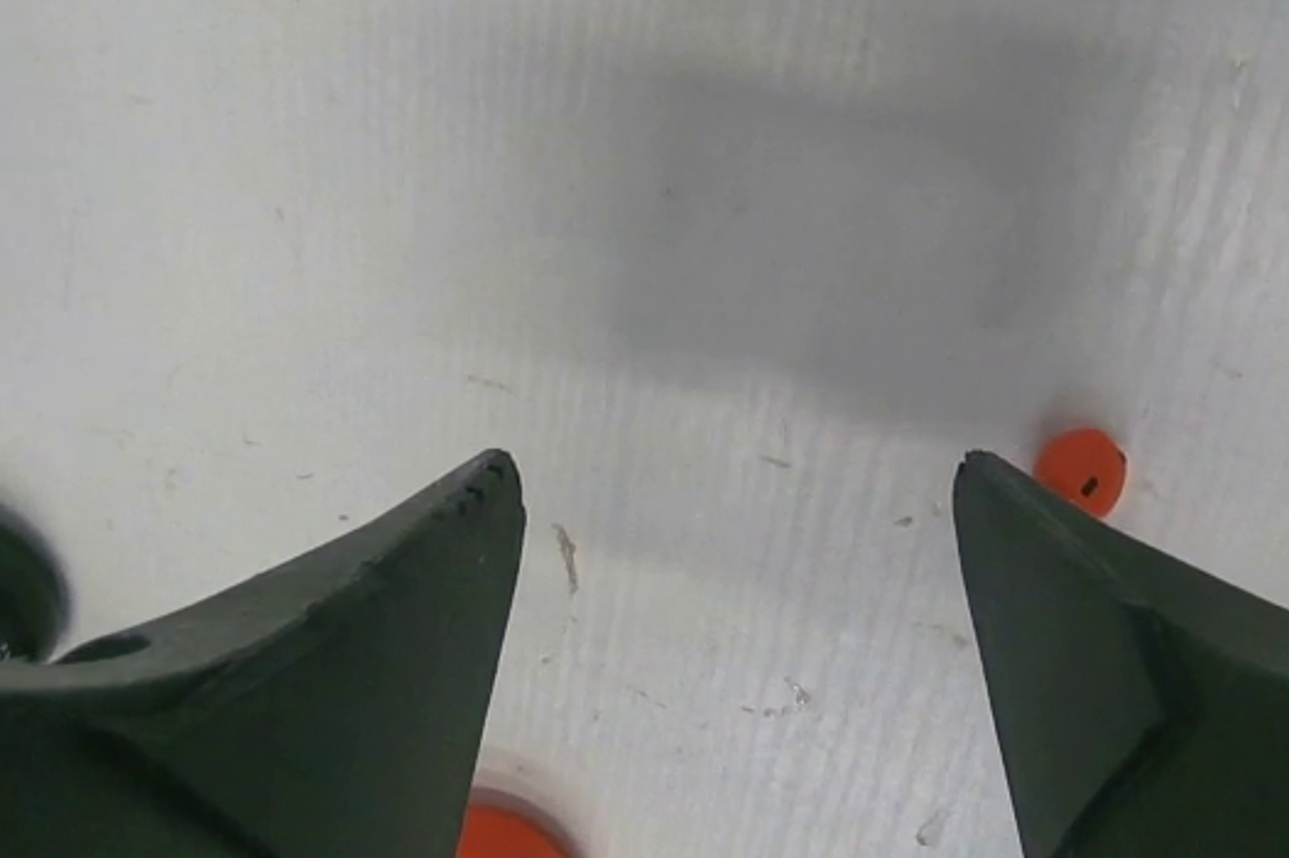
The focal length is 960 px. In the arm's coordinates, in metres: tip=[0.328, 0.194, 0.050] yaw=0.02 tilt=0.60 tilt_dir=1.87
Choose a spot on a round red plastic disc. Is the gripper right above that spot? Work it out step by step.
Round red plastic disc: at (1079, 466)
Where the gripper would land: (772, 401)
Gap right in the image ≈ 0.056 m
Gap up in the image ≈ -0.007 m
Image right, in the arm's axes = (cos(yaw), sin(yaw)) = (cos(0.02), sin(0.02)) = (1.000, 0.020)
Image up, in the arm's axes = (-sin(yaw), cos(yaw)) = (-0.020, 1.000)
Move = gap right × image right + gap up × image up = 0.056 × (1.000, 0.020) + (-0.007) × (-0.020, 1.000) = (0.056, -0.006) m
Goal = tip + move = (0.328, 0.194) + (0.056, -0.006) = (0.384, 0.188) m
Length of the move = √(0.056² + (-0.006)²) = 0.056 m
Lined up (within 0.02 m)? 0.056 ≥ 0.02, so no
